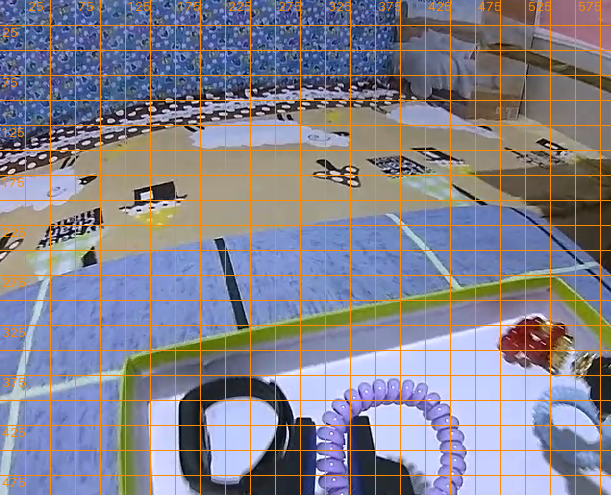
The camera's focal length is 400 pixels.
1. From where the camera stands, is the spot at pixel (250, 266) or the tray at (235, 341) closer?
the tray at (235, 341)
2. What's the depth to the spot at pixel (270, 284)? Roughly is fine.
28 cm
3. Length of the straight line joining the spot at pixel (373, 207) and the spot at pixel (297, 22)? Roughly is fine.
97 cm
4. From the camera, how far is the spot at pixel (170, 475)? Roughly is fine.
15 cm
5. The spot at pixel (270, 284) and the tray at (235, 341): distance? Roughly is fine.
9 cm
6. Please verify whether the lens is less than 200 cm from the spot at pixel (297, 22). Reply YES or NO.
YES
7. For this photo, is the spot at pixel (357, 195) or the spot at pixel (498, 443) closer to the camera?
the spot at pixel (498, 443)
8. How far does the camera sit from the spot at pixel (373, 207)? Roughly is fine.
54 cm
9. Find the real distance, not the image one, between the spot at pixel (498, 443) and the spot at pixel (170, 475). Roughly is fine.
16 cm
